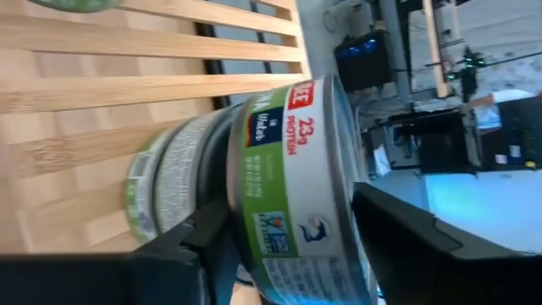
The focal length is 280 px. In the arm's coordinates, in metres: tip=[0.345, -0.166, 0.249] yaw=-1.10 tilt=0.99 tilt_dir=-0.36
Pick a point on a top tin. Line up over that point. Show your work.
Top tin: at (291, 186)
Spot straight below the gripper: (174, 205)
Offset right in the image ≈ -0.020 m, ignoring height (the point only appears right of the landing spot because of the viewpoint)
Offset up in the image ≈ 0.002 m
Image right, in the arm's axes = (cos(yaw), sin(yaw)) = (cos(-1.10), sin(-1.10)) = (0.454, -0.891)
Image up, in the arm's axes = (-sin(yaw), cos(yaw)) = (0.891, 0.454)
Move = offset right * image right + offset up * image up = -0.020 * (0.454, -0.891) + 0.002 * (0.891, 0.454) = (-0.007, 0.019) m
Target = tip + move = (0.345, -0.166) + (-0.007, 0.019) = (0.338, -0.147) m
Distance to move = sqrt((-0.007)^2 + 0.019^2) = 0.02025 m
Lined up before moving (within 0.02 m)? 0.02025 >= 0.02, so no
